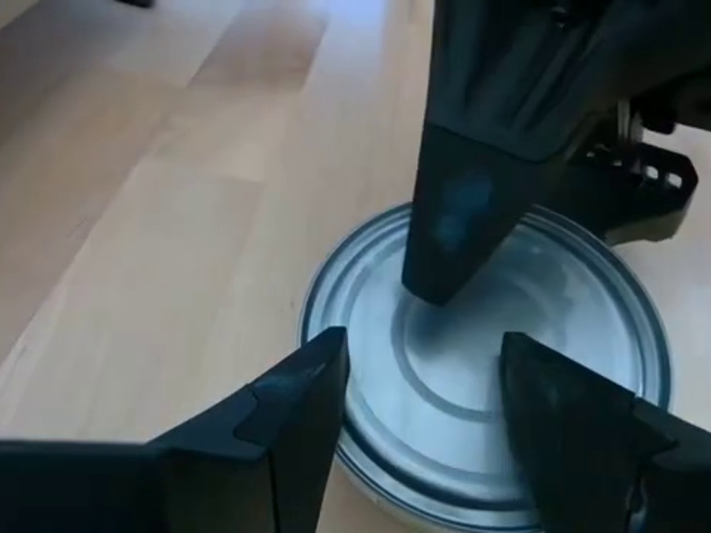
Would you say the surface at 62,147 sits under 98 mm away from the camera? No.
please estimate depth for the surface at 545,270 121 mm.
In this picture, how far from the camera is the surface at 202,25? 187 mm.
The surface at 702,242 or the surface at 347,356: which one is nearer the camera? The surface at 347,356.
